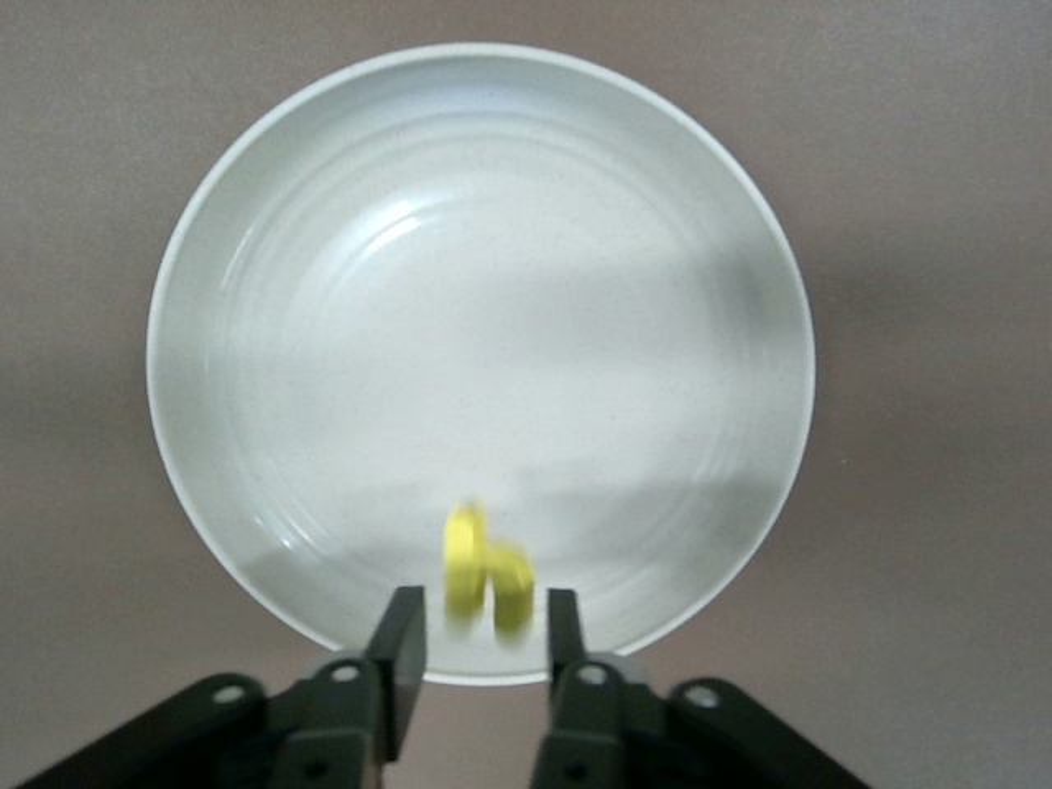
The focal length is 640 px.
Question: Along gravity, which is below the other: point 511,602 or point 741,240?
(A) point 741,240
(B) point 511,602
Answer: A

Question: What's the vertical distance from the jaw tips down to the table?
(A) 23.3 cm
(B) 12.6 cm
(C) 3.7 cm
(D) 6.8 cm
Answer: D

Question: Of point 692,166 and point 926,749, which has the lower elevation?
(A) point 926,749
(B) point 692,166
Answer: A

